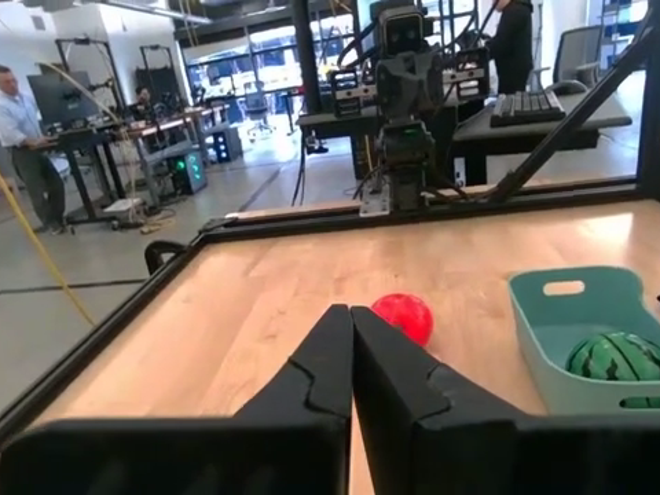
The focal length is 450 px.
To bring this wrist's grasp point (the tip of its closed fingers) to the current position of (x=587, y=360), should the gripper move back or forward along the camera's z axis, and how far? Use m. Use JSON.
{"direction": "forward", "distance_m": 0.193}

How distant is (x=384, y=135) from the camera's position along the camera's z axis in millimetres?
715

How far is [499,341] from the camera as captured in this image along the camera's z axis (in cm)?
41.9

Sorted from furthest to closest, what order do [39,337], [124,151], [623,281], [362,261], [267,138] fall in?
[267,138] > [124,151] > [39,337] > [362,261] > [623,281]

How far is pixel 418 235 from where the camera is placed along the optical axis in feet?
2.283

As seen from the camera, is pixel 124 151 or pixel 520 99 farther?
pixel 124 151

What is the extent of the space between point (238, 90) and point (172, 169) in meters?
1.205

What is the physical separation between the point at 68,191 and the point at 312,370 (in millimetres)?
5403

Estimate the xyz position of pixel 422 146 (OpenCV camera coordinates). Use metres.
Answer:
(0.142, -0.156, 0.695)

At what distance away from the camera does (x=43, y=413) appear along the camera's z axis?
412 millimetres

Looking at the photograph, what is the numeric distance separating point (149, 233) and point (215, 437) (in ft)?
13.051

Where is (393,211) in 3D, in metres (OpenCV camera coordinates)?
(0.106, -0.061, 0.756)

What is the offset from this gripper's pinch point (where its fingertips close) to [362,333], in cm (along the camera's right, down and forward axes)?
(0.1, -0.3, -2.1)

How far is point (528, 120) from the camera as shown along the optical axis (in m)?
1.027

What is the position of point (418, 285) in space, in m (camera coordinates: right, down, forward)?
(0.107, 0.046, 0.546)

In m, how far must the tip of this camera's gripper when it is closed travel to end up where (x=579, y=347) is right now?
0.270

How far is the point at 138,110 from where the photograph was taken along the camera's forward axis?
428.2 cm

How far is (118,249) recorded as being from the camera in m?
3.602

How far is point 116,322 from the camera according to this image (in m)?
0.544

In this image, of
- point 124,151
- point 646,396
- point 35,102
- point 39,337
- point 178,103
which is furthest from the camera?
point 178,103

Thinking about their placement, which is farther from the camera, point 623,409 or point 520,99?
point 520,99

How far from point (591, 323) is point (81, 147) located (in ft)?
13.944

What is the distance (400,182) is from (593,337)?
0.466 metres

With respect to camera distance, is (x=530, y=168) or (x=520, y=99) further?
(x=520, y=99)

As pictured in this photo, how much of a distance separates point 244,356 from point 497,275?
31.0cm

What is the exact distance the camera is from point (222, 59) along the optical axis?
486.3 centimetres

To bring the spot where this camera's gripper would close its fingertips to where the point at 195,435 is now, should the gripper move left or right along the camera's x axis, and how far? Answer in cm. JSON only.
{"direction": "left", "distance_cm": 1.6}
